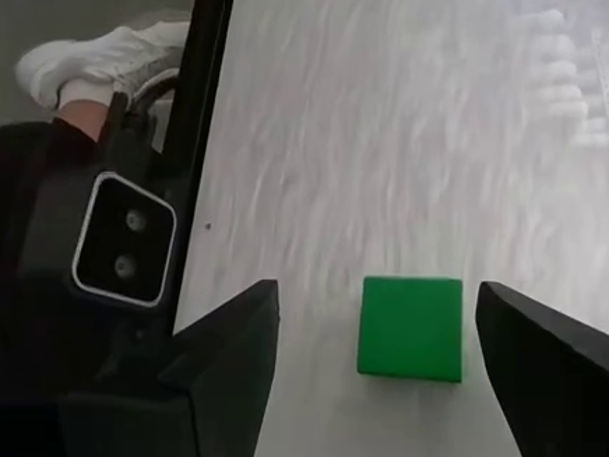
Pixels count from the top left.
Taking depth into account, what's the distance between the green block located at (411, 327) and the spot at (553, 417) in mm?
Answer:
~60 mm
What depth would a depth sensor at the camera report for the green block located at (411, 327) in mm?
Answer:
~134 mm
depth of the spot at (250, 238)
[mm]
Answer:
~196 mm
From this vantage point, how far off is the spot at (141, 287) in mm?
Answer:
~177 mm
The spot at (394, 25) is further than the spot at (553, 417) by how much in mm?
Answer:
~133 mm
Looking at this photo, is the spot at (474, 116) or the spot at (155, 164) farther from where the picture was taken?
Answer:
The spot at (155, 164)
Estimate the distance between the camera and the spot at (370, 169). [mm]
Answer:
~188 mm
